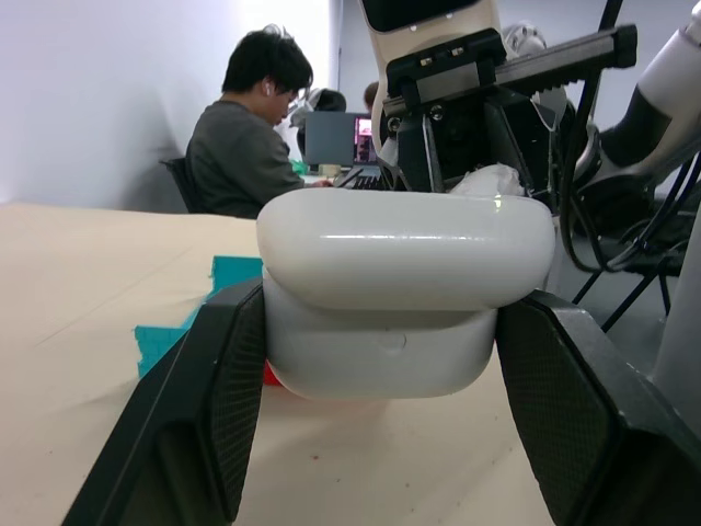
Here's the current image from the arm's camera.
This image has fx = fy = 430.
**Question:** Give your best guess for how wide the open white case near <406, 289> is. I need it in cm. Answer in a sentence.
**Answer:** The open white case near <406, 289> has a width of 5.1 centimetres.

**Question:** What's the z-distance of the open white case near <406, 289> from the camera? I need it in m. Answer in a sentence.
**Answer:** The camera sees the open white case near <406, 289> at a depth of 0.077 metres.

